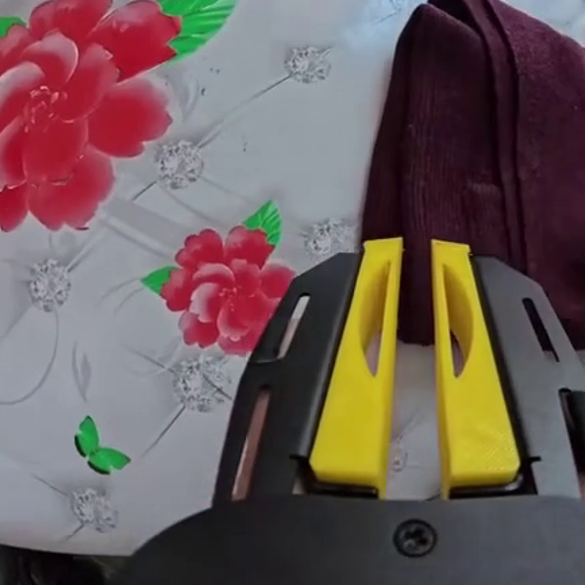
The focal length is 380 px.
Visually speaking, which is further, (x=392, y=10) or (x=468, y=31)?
(x=392, y=10)

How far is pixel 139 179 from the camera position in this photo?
215 mm

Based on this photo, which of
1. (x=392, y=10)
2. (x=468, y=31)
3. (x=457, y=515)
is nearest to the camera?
(x=457, y=515)

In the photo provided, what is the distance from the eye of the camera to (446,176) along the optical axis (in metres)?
0.202

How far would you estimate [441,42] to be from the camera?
0.194 m

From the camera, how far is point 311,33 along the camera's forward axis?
22.6 cm

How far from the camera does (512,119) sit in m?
0.196

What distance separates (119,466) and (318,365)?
0.581 feet

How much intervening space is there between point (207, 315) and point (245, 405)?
0.444 feet

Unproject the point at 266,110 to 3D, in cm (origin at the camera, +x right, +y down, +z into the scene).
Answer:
(-2.1, -11.0, 22.1)

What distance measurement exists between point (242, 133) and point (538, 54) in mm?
211

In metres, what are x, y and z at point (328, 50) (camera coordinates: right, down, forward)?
(0.015, -0.162, 0.225)

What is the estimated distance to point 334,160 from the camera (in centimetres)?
22.1

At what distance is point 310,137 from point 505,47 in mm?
148

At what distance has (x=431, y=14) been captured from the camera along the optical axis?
0.619ft

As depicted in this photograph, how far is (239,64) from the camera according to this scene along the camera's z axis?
0.726ft

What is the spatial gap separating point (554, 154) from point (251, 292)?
21.3 cm

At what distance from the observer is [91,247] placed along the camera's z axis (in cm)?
21.1

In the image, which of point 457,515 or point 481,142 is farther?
point 481,142

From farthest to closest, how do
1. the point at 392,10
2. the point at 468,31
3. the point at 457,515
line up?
the point at 392,10, the point at 468,31, the point at 457,515

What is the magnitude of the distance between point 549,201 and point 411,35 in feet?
0.477

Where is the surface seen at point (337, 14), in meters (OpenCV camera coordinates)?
(0.019, -0.198, 0.228)

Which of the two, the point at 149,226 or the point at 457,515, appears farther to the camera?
the point at 149,226
